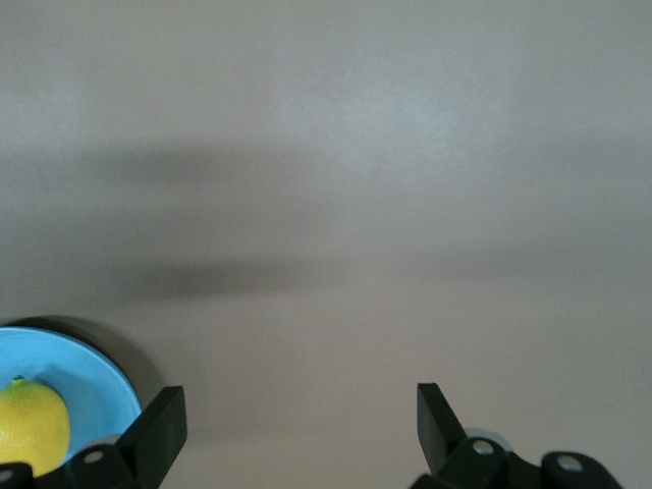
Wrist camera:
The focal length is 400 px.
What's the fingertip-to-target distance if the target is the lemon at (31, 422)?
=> 282 millimeters
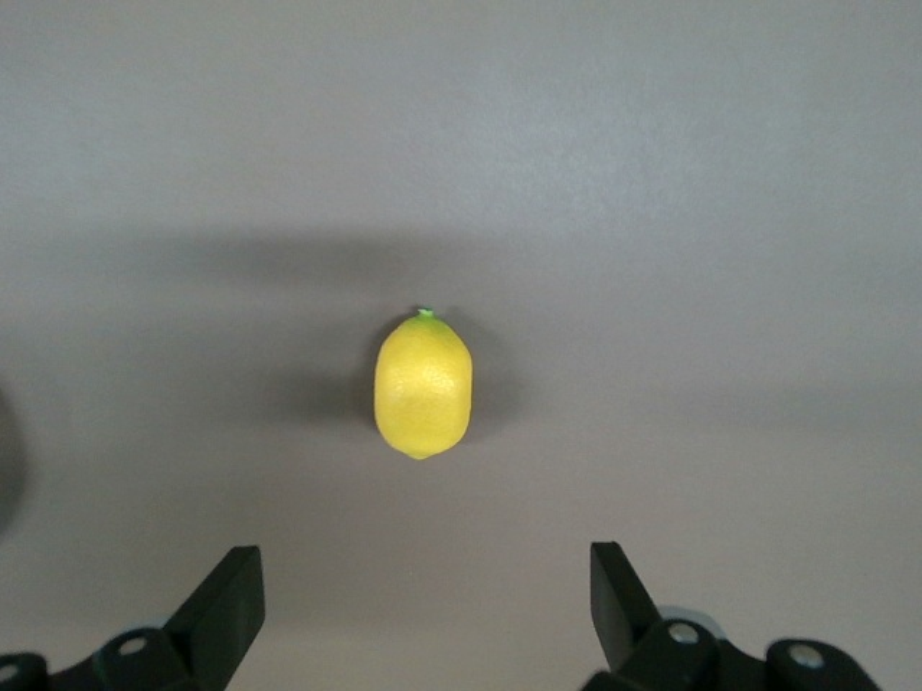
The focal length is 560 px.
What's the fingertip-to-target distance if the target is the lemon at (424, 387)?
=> 160 millimeters
